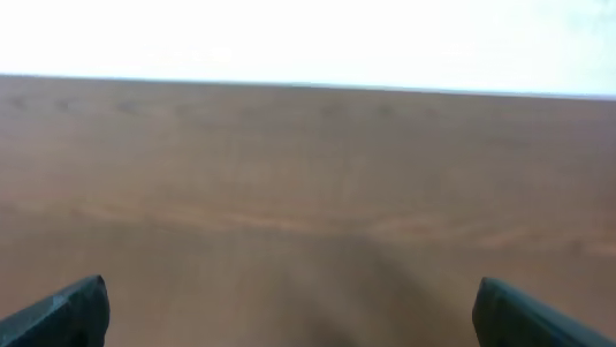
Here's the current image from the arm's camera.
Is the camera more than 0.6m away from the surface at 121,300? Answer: no
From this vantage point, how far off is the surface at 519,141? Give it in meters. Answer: 0.547m
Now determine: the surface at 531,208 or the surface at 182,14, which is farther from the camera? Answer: the surface at 182,14
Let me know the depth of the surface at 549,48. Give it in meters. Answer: 0.595m
